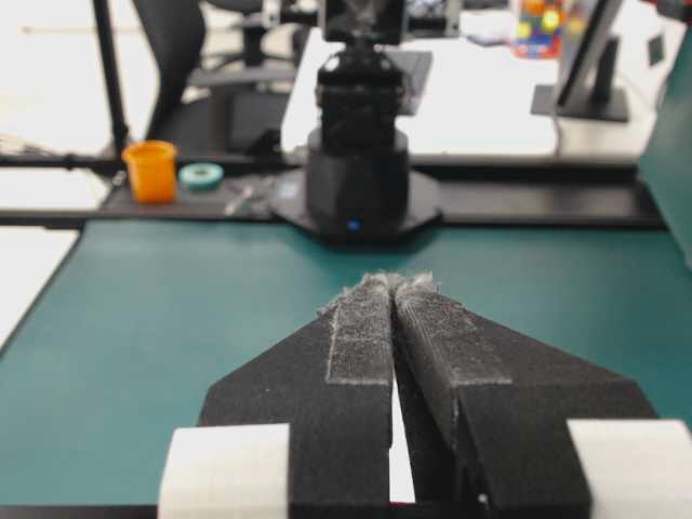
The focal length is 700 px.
Please report the distance between the lens and the orange cup. (in inches) Use a full sentence. Answer: From the lens, the orange cup is about 33.7 inches away.
Judging by the image, how wide do you think the orange cup is in inches? Use a full sentence. Answer: The width of the orange cup is 2.4 inches.
